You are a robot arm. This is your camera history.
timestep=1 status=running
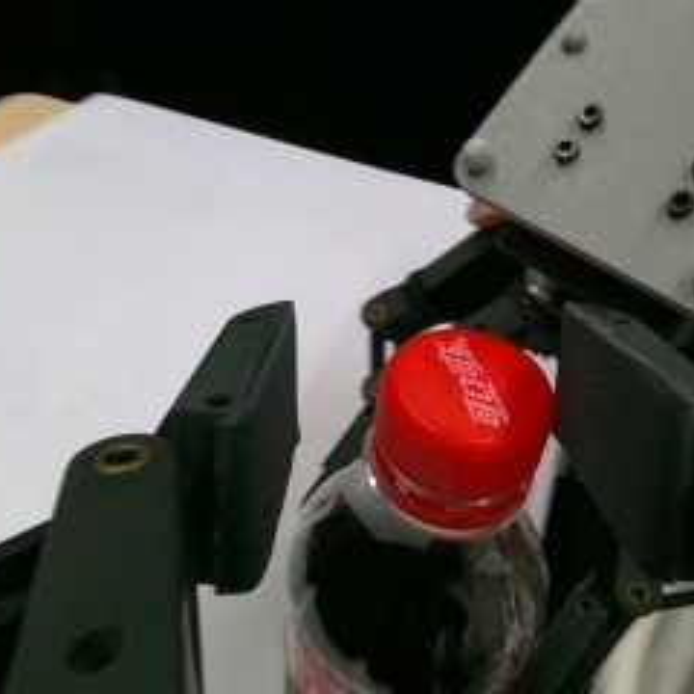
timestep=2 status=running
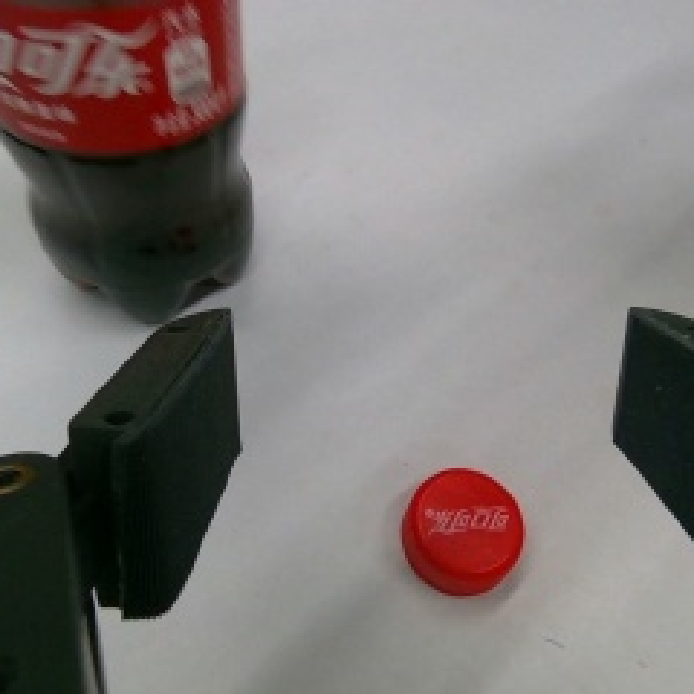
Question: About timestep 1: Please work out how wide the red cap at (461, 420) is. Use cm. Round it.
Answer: about 3 cm

